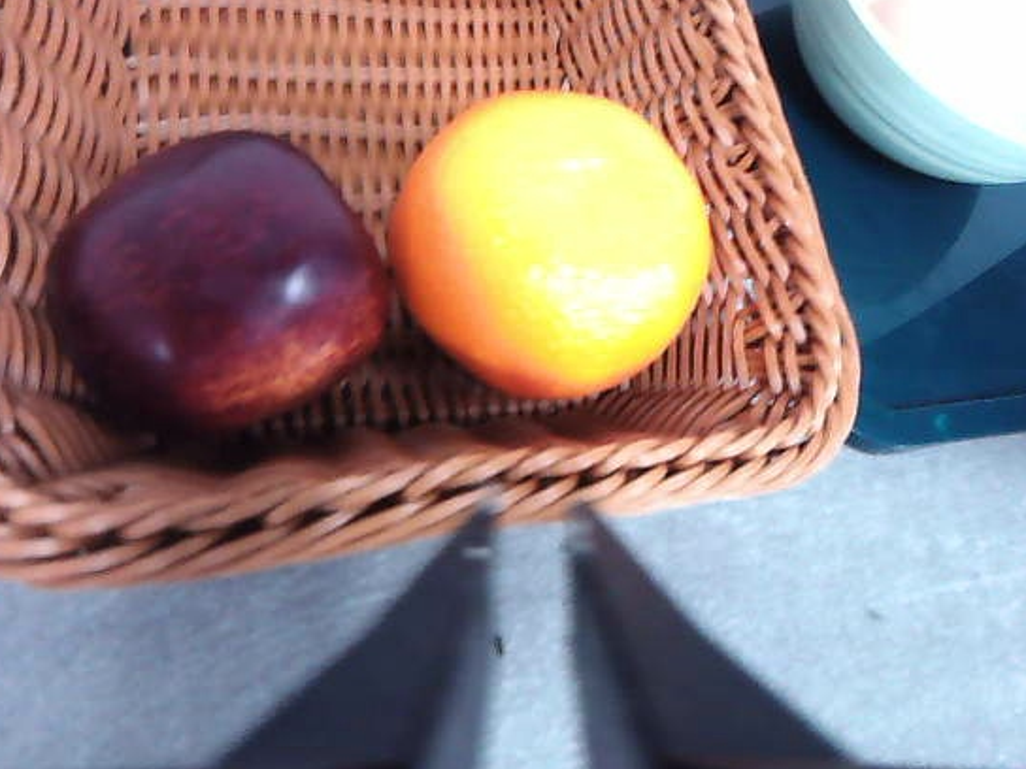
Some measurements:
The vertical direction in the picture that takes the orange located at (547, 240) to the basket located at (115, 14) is up.
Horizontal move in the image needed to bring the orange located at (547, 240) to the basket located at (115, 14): left.
